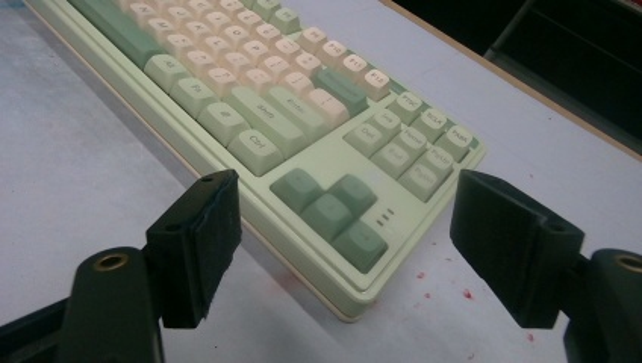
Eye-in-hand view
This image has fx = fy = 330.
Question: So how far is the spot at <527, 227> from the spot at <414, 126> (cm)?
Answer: 14.3 cm

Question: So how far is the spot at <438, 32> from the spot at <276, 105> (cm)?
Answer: 41.6 cm

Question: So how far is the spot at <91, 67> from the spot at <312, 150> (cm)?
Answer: 14.0 cm

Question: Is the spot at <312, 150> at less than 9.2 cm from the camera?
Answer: no

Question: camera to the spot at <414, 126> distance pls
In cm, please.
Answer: 20.7 cm

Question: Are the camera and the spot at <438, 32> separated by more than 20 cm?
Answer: yes

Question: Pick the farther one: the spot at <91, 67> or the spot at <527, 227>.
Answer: the spot at <91, 67>

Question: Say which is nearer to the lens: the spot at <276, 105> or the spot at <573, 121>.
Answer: the spot at <276, 105>

